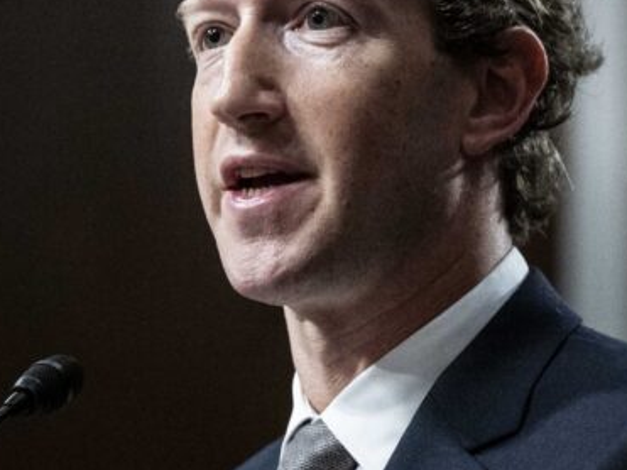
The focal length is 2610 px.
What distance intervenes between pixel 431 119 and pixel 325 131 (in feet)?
0.42

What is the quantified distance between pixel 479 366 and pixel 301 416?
0.19 meters

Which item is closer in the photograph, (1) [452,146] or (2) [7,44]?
(1) [452,146]

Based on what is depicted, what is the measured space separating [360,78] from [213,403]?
5909 millimetres

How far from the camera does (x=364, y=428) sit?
2.42 meters

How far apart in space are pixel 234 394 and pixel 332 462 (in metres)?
5.92

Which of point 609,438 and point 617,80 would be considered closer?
point 609,438

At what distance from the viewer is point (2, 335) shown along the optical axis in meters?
8.01

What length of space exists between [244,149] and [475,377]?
0.30m

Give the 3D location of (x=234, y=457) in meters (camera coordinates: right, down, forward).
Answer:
(-0.25, 0.71, 8.32)

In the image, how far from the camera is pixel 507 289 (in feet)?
8.24

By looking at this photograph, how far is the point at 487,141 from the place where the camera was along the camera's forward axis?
256 centimetres

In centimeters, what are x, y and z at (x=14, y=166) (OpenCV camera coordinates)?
(-93, -21, 809)

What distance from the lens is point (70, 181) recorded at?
820cm

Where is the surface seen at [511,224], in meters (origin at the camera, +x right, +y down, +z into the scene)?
(0.20, -0.01, 2.64)

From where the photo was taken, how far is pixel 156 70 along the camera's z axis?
8.25m

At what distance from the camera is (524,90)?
2.60 metres

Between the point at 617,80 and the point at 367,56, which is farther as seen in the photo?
the point at 617,80

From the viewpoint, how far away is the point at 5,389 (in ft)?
26.3

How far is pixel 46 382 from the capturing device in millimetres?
2409

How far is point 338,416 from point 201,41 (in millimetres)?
415
